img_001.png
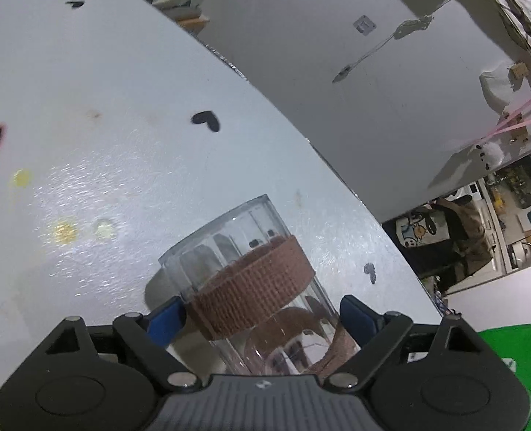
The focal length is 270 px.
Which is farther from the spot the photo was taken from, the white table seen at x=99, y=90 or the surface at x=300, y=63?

The surface at x=300, y=63

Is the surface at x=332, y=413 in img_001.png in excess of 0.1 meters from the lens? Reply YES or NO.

NO

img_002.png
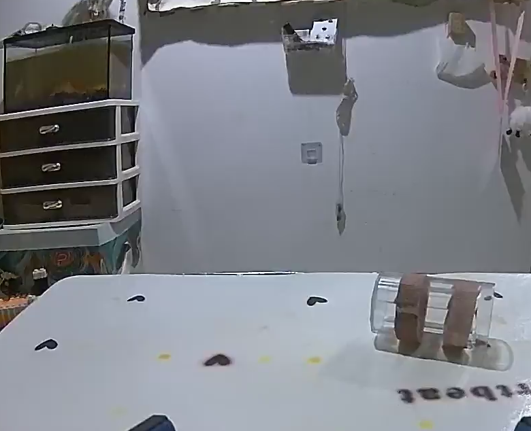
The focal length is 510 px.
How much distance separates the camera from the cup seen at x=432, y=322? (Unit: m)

Around 0.477 meters

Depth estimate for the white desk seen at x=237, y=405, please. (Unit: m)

Around 0.427 meters

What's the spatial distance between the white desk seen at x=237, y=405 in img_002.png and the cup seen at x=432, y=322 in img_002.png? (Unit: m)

Around 0.210 meters

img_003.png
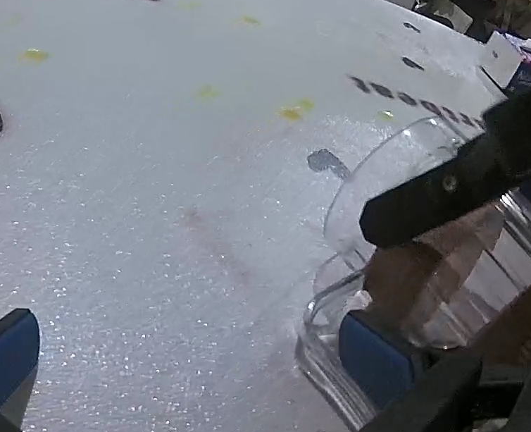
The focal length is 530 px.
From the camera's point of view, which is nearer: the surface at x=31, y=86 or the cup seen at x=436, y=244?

The cup seen at x=436, y=244

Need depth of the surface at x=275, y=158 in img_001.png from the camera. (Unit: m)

Around 0.283 meters

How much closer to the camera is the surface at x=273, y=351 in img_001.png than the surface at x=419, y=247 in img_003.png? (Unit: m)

0.057 meters

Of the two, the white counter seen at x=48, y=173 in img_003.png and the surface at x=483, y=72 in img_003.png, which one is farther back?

The surface at x=483, y=72 in img_003.png

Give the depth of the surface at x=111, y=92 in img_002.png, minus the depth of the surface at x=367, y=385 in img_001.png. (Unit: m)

1.094 meters

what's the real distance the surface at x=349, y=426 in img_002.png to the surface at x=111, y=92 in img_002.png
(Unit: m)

Around 0.998 meters

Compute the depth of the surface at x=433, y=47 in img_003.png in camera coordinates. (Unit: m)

Around 0.627 meters

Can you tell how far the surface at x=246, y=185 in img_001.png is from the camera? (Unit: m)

Around 0.242 meters

